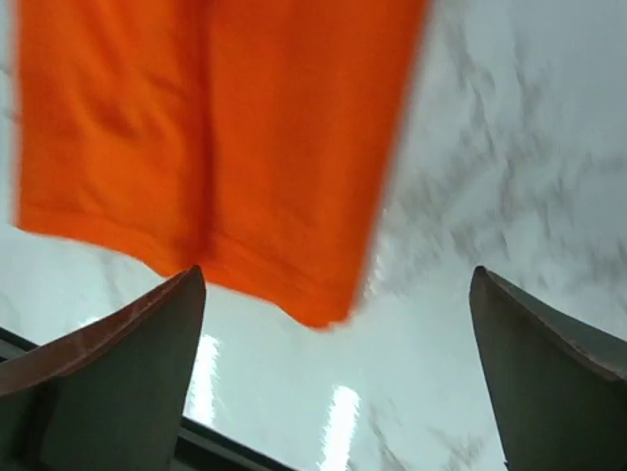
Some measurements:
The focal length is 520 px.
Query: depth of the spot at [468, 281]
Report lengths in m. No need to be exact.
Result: about 0.20m
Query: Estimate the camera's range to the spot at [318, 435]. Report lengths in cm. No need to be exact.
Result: about 25cm
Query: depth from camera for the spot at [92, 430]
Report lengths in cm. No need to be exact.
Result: about 9cm
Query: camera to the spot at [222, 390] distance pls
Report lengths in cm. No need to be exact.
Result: about 27cm
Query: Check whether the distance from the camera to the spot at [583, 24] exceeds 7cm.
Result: yes
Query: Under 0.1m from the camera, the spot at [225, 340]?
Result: no
